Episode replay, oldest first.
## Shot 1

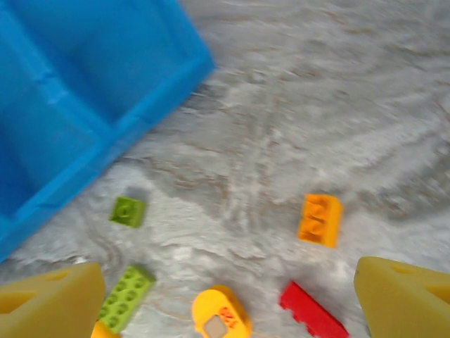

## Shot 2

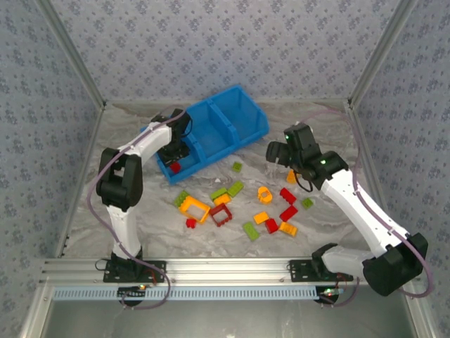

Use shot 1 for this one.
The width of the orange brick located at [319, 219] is 3.9cm.
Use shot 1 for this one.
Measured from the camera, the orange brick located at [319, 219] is 26.8cm away.
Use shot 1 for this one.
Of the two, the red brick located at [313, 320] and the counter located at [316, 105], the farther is the counter.
